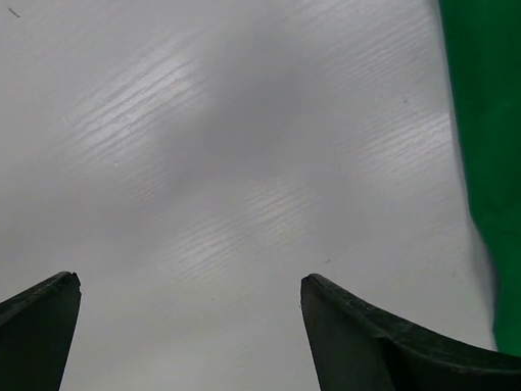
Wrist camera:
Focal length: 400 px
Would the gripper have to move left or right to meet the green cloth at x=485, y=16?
Right.

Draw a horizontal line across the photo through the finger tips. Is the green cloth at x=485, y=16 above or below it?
Above.

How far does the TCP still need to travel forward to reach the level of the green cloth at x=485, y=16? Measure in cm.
~12.9 centimeters.

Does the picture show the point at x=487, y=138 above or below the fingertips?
Above.

